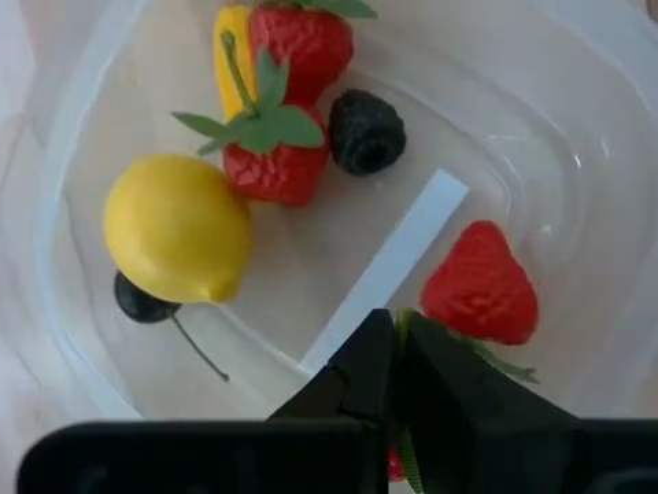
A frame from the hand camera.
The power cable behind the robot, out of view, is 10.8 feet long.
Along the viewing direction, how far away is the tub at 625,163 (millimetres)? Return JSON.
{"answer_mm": 126}

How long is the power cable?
10.8 feet

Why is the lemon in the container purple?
The lemon isn't purple; it is yellow.

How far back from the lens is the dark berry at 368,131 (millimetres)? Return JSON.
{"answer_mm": 128}

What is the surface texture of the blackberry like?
Bumpy

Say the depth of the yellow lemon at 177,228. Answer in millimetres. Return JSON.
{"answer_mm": 126}

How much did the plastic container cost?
I can't tell its price from the photo.

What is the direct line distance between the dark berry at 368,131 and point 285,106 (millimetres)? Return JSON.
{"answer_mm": 24}

